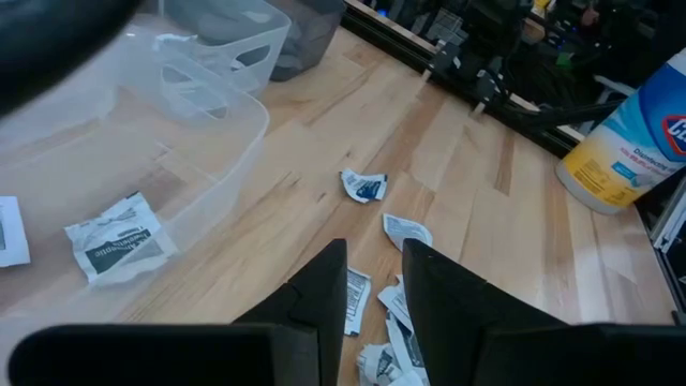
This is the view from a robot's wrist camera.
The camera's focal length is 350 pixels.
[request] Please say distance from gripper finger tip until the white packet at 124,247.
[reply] It measures 0.171 meters.
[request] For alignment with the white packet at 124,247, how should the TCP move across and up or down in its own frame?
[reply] The gripper should go 0.141 meters left and 0.043 meters down.
